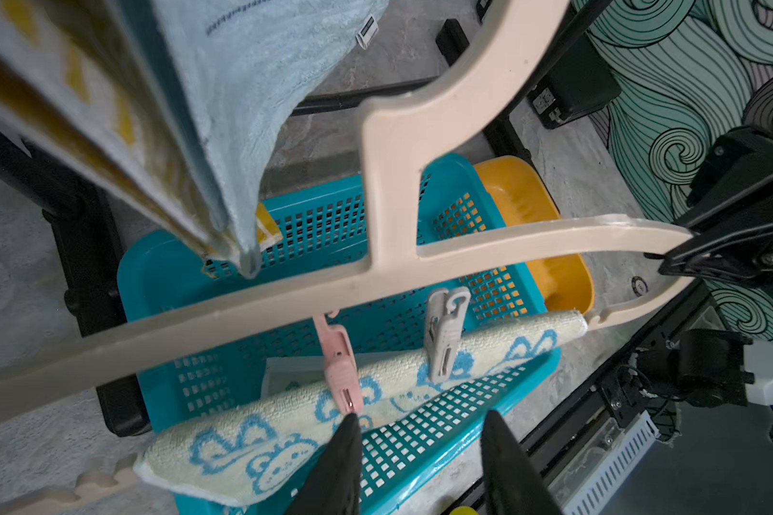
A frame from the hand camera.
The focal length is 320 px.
I need to move sideways to line up with the bunny towel at pixel (246, 443), and the move is 9.4 centimeters left.
I need to move sideways to line up with the pink pin at pixel (338, 364), and the move is 4.1 centimeters left.
I need to move sideways to line up with the white pin at pixel (443, 334), and the move is 1.1 centimeters right.
On the wrist cam picture, the bunny towel at pixel (246, 443) is away from where the fingers aim, vertically, by 8.1 centimeters down.
